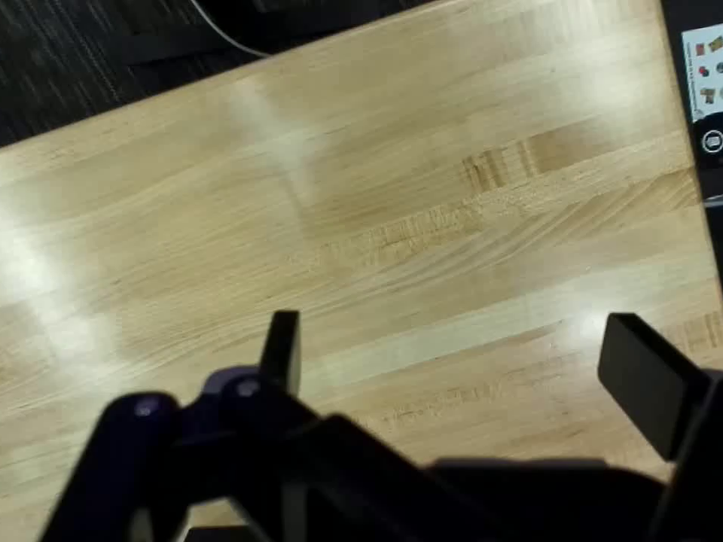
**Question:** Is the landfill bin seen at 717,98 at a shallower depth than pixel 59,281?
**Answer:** No

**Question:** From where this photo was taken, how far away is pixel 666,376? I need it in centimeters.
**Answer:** 12.9 cm or so.

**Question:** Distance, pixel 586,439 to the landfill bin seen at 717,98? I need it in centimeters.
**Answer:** Looks like 68.3 cm.

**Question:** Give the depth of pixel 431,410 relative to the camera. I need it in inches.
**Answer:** Estimated at 16.2 in.

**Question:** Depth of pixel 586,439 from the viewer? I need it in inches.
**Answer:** 16.4 in from the camera.

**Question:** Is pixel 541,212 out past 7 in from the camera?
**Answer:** Yes

